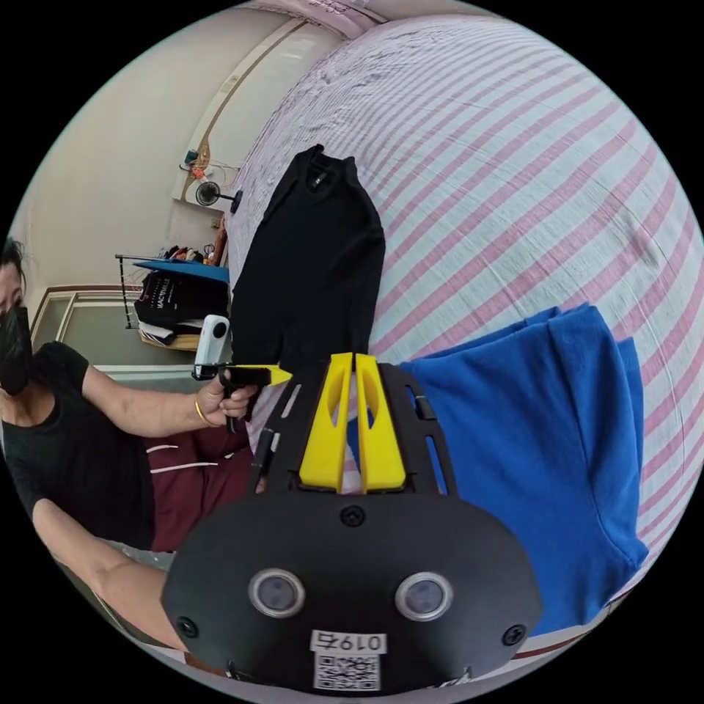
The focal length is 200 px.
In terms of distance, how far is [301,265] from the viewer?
0.411m

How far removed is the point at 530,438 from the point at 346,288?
301 mm

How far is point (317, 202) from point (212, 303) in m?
1.780

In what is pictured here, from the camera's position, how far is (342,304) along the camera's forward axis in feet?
1.041

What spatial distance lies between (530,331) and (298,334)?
1.209 feet

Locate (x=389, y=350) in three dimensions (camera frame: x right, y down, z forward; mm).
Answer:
(44, -10, 263)

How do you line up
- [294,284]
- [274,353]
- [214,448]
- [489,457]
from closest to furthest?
[489,457] → [294,284] → [274,353] → [214,448]

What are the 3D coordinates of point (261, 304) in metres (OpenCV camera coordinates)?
(-0.289, -0.163, 0.584)

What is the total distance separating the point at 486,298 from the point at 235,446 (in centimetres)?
100.6

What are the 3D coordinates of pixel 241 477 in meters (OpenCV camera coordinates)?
(-0.447, 0.473, 0.655)

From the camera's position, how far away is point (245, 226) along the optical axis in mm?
972

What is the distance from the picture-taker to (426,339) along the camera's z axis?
22.4 cm

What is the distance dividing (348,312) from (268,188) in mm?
949

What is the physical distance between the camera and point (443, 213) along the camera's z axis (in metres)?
0.198

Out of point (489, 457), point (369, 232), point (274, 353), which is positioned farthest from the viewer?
point (274, 353)

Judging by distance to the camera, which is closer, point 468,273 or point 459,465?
point 459,465

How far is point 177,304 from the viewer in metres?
1.429

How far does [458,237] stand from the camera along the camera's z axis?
18.8 cm

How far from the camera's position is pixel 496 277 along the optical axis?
0.164 meters

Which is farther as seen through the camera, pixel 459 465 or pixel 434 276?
pixel 434 276

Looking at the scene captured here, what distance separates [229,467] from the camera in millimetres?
667

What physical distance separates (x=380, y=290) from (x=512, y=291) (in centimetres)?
16.8
